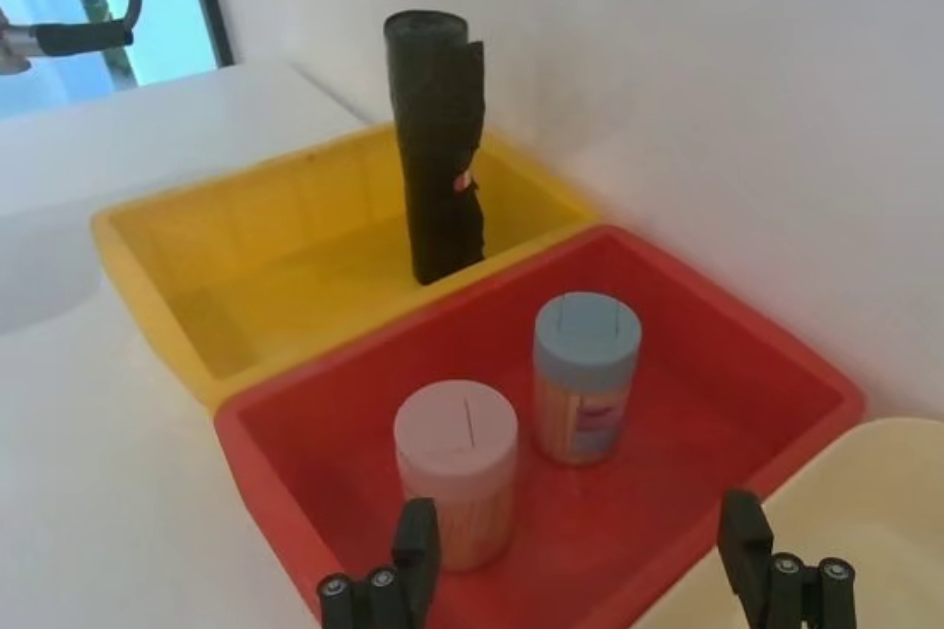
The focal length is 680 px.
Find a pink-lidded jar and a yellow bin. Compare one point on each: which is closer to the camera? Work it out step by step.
Pink-lidded jar: pixel (454, 426), depth ≈ 26.9 cm
Yellow bin: pixel (252, 269), depth ≈ 45.5 cm
Comparison: 26.9 < 45.5
Closer to the camera: pink-lidded jar
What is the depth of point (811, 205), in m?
0.315
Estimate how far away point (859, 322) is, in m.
0.324
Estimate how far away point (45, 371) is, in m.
0.390
